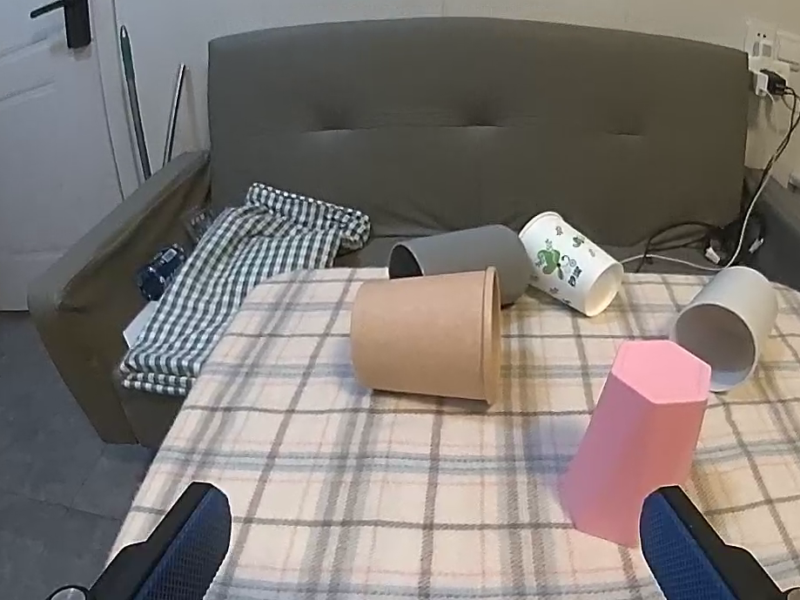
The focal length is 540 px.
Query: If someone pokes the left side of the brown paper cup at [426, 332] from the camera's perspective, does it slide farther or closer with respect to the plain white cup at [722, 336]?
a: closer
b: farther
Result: a
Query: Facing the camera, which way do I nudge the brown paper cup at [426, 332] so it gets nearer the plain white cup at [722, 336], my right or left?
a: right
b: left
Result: b
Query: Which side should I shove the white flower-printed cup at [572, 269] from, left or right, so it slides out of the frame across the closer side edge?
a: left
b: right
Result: a
